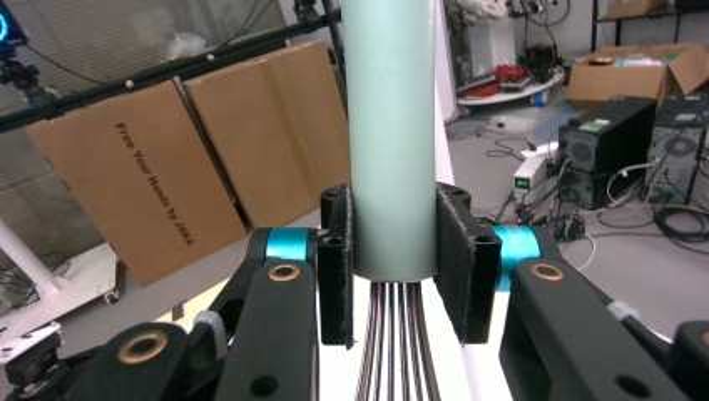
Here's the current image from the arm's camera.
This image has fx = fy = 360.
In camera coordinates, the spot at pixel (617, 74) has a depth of two hundred one centimetres.
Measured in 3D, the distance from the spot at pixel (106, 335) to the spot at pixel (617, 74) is three hundred two centimetres.
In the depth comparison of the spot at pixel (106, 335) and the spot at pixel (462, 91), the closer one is the spot at pixel (106, 335).
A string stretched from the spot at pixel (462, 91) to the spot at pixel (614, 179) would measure one hundred fifty-one centimetres.
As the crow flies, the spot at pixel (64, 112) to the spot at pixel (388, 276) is one hundred twenty-eight centimetres.
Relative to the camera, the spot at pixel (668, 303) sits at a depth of one hundred ten centimetres.
